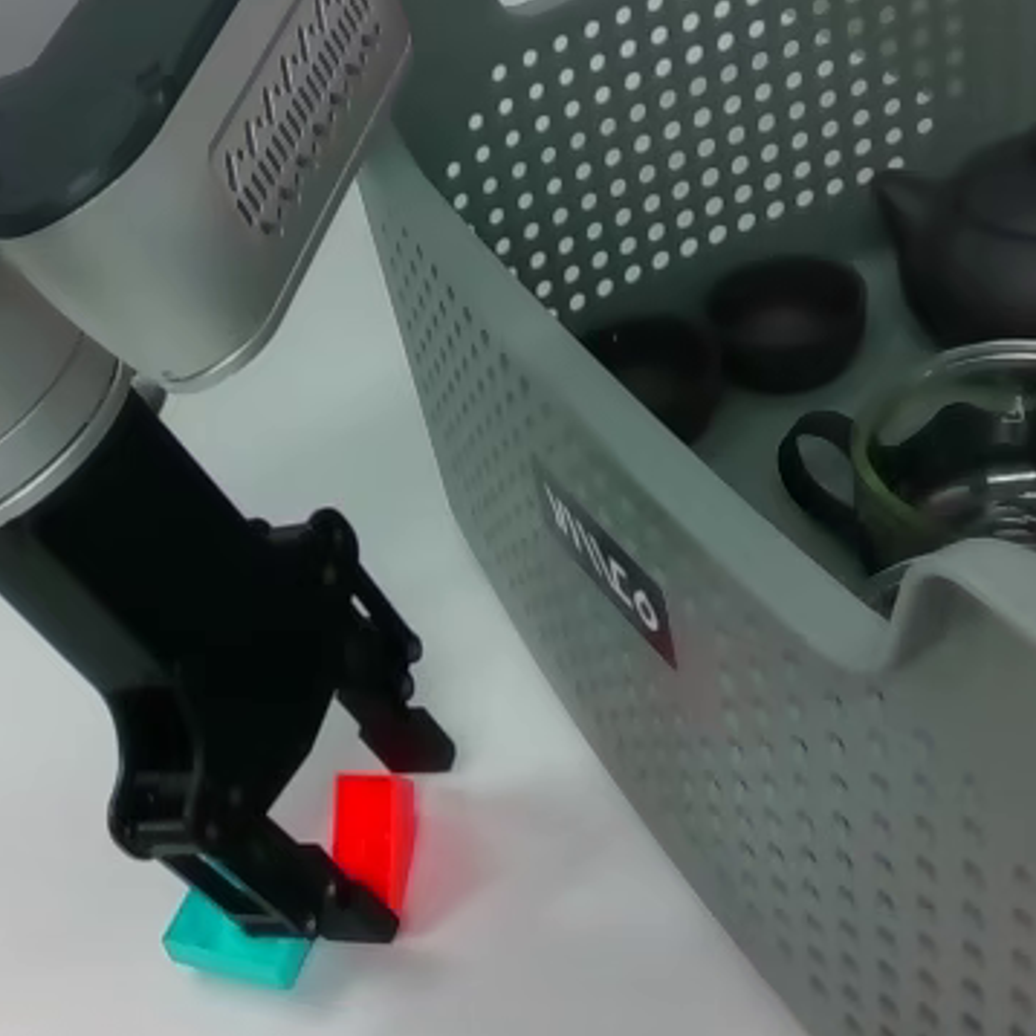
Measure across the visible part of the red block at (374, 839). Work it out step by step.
Actual span ≈ 2.7 cm
Edge pixels: (374, 774), (374, 892)
Span in pixels = 892 - 774 = 118 px
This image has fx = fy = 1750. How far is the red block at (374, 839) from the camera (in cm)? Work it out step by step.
Depth = focal length * actual span / span in pixels = 1750 * 2.7 / 118 = 40.0 cm
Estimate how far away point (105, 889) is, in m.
0.44
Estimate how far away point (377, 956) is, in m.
0.41
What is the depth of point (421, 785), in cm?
44.1
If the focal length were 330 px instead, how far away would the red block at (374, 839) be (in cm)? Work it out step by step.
Depth = focal length * actual span / span in pixels = 330 * 2.7 / 118 = 7.6 cm
